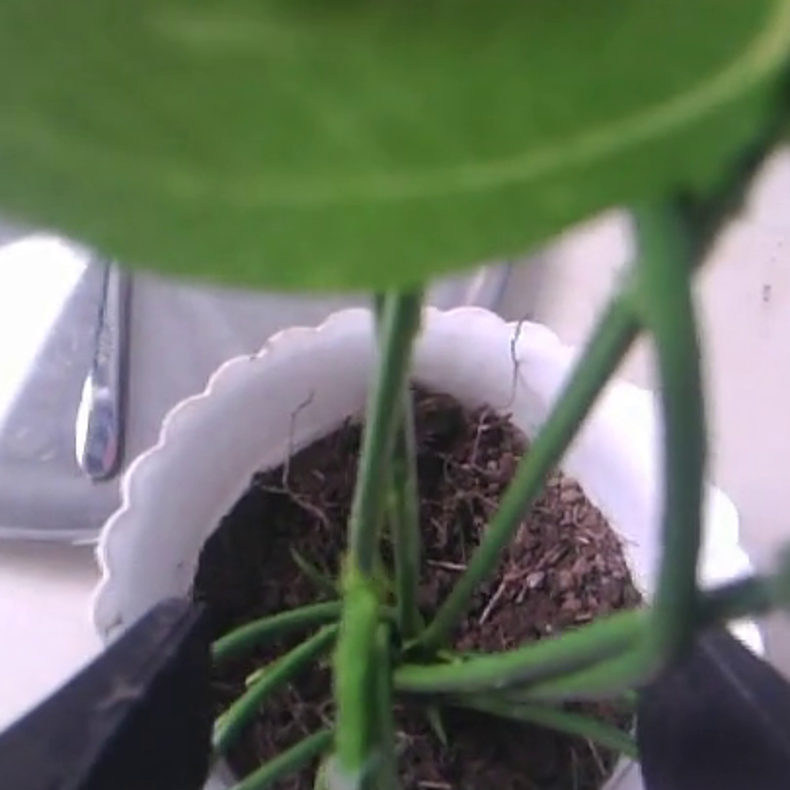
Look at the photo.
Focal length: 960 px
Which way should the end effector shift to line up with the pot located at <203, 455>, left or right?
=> I'd say left.
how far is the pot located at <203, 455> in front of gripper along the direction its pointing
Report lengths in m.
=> 0.063 m.
